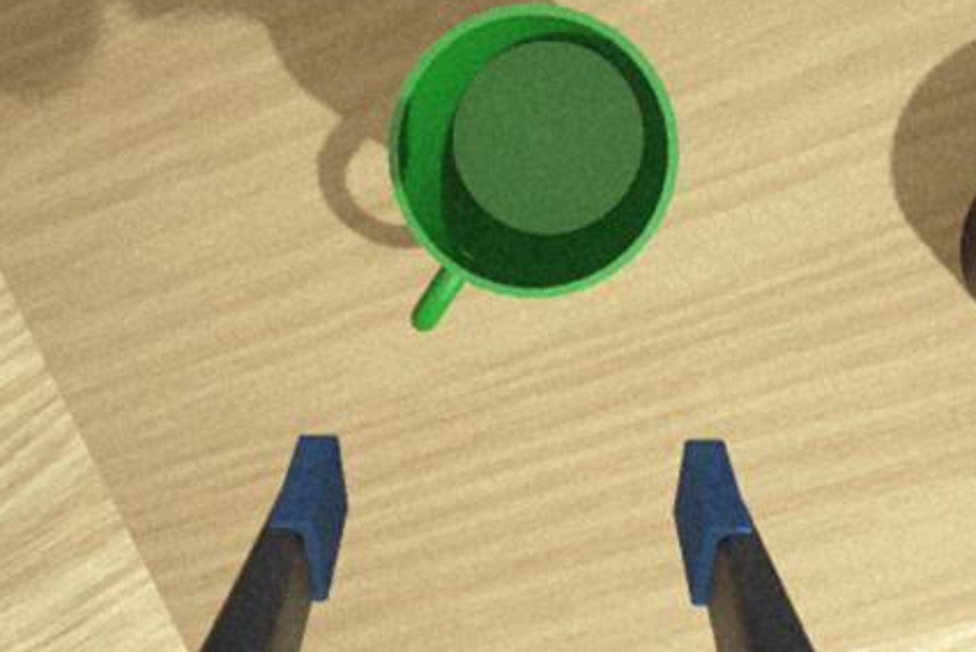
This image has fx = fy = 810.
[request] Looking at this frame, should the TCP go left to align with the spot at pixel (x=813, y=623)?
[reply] nope
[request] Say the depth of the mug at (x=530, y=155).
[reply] Depth: 35cm.
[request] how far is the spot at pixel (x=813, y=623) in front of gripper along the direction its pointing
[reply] Something like 13cm.
